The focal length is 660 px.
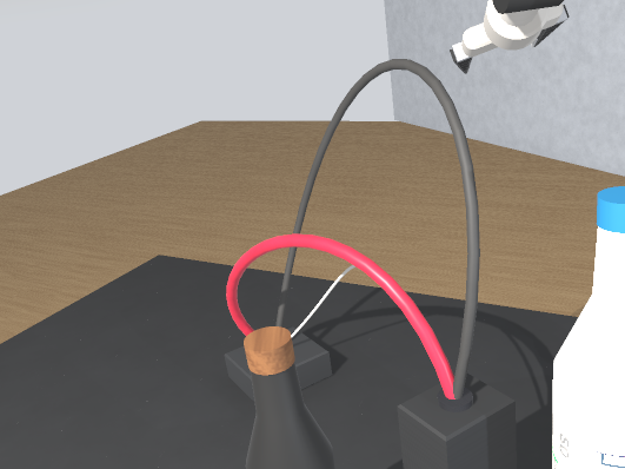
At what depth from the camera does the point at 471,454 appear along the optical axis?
470mm

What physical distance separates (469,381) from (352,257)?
0.132 m

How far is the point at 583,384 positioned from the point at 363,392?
37.3 centimetres

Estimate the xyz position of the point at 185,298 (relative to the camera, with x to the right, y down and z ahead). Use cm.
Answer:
(-19.6, 10.0, 103.0)

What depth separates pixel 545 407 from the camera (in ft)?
2.200

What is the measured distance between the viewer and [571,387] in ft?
1.299

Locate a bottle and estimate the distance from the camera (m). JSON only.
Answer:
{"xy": [617, 389], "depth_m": 0.377}

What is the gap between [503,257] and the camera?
2716 mm

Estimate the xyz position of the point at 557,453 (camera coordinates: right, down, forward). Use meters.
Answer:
(0.161, 0.143, 0.429)

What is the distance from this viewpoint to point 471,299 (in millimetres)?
452

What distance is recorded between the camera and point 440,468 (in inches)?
18.44

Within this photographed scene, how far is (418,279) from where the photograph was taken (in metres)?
2.631

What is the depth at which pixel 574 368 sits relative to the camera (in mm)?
396
